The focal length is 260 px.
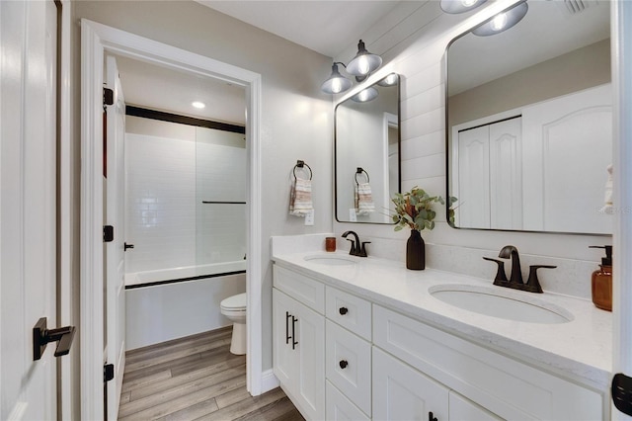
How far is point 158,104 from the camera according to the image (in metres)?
2.85

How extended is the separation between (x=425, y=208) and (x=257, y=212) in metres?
1.05

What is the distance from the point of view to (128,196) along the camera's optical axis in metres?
2.85

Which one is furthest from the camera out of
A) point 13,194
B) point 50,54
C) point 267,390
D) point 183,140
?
point 183,140

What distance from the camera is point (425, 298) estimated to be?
0.92 metres

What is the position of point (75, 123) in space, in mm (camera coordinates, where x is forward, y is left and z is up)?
(1258, 1156, 420)

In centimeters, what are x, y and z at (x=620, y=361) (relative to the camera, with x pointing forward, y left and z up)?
(42, -49, -24)

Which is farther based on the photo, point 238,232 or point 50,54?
point 238,232

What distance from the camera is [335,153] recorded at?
2109 millimetres

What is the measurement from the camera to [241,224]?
349cm

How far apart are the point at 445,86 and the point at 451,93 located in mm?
56

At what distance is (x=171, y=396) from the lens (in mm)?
1728

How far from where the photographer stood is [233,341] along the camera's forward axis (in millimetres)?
2297

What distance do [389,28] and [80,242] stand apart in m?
2.15

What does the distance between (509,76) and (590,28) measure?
26 cm

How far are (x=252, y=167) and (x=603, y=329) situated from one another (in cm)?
171

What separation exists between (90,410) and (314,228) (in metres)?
1.57

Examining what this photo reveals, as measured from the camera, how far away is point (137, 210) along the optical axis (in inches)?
114

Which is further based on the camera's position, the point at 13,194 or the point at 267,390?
the point at 267,390

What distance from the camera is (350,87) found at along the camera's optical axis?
1.91 m

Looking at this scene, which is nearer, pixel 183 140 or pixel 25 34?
pixel 25 34

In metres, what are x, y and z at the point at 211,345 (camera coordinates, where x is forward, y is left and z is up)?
(2.41, 0.96, -1.24)

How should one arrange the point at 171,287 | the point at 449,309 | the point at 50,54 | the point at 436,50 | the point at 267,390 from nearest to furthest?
the point at 449,309 < the point at 50,54 < the point at 436,50 < the point at 267,390 < the point at 171,287
